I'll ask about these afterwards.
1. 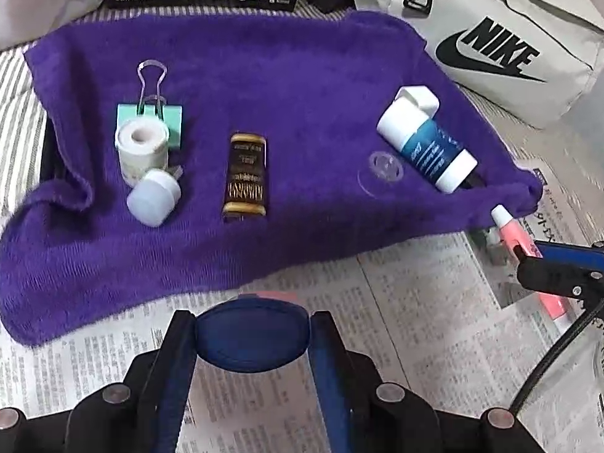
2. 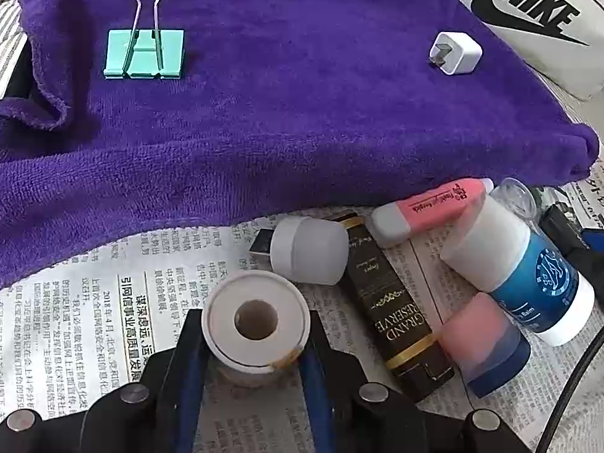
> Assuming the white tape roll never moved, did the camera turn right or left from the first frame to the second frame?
left
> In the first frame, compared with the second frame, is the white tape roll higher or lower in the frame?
higher
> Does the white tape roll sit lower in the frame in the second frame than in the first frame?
yes
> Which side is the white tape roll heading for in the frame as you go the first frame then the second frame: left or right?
right
